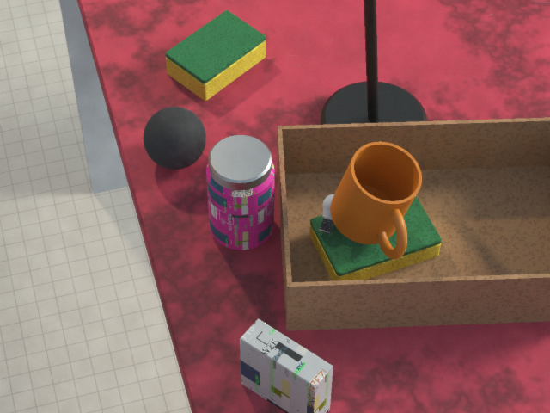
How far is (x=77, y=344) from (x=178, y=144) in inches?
27.74

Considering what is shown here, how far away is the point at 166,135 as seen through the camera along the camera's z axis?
1.32 m

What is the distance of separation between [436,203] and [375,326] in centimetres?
16.8

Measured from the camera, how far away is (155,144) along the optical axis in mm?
1328

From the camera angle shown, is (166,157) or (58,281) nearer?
(166,157)

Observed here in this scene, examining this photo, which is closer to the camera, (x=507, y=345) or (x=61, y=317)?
(x=507, y=345)

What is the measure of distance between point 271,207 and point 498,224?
0.24 meters

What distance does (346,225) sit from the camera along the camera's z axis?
4.052 ft

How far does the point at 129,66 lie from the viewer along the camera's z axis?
1.47 meters

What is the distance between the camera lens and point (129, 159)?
1.38 metres

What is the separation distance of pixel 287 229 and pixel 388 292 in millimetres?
114

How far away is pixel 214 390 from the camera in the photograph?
120.4 centimetres

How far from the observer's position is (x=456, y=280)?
46.92 inches

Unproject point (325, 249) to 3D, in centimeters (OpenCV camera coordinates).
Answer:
(5.0, 4.3, 126.9)

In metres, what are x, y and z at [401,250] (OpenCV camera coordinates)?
(0.118, 0.041, 1.193)

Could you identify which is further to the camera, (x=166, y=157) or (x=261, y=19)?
(x=261, y=19)

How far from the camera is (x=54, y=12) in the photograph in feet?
7.86
